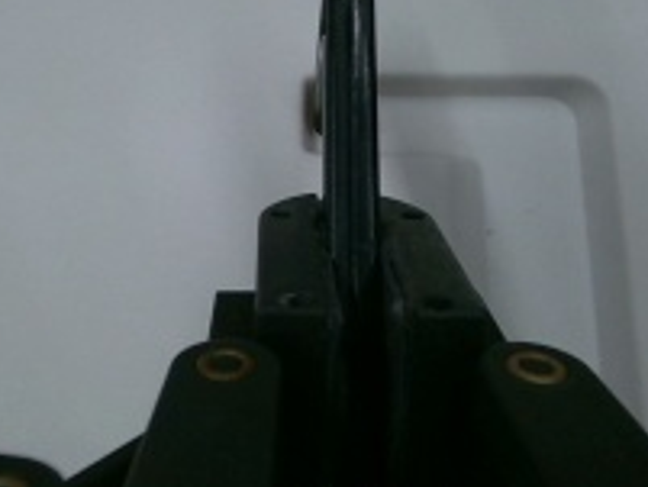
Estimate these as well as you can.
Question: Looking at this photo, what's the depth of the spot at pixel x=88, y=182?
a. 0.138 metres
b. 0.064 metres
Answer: a.

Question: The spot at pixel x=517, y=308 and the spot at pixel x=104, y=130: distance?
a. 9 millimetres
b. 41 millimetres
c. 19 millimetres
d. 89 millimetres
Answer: d.

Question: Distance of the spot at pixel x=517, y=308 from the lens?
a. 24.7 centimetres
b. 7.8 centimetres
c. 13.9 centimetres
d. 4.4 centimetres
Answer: c.

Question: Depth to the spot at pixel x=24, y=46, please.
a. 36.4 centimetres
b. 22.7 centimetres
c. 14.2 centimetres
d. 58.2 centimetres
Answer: c.

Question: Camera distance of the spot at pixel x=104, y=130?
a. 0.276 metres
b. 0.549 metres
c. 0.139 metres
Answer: c.

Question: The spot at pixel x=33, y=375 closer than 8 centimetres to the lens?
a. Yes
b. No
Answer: b.

